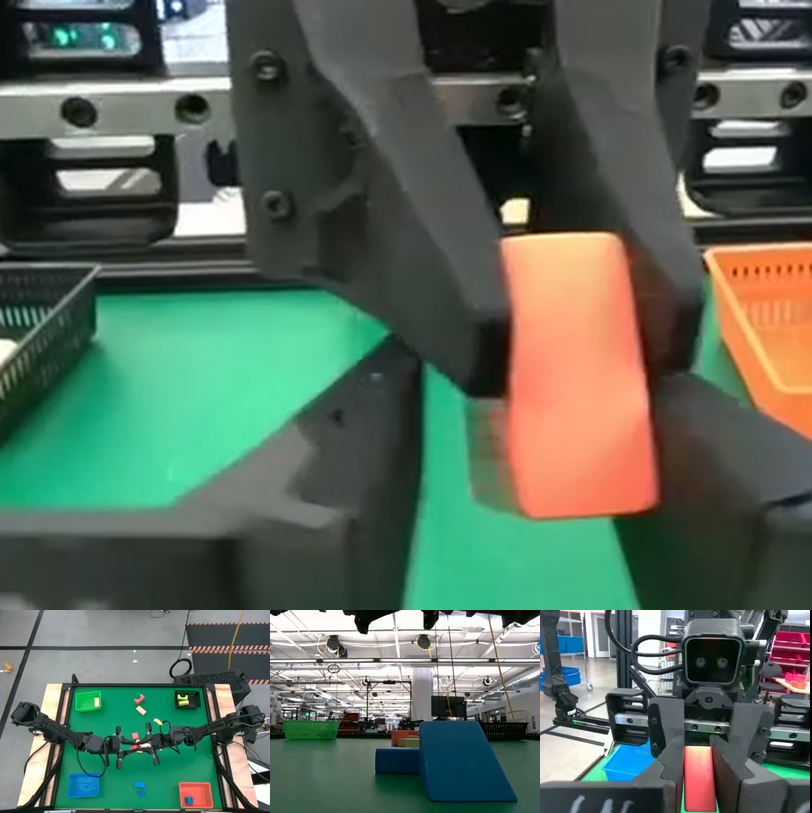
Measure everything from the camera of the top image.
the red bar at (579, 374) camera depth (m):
0.082
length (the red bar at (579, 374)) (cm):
3.1
